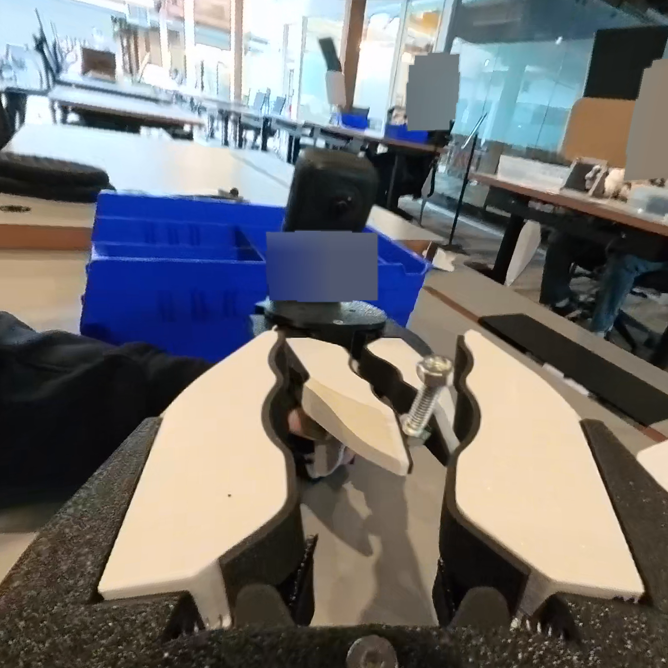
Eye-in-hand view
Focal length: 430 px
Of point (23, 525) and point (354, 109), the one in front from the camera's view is point (23, 525).
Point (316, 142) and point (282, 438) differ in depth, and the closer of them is point (282, 438).
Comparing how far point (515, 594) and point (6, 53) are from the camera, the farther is point (6, 53).
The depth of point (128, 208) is 48.7 cm.
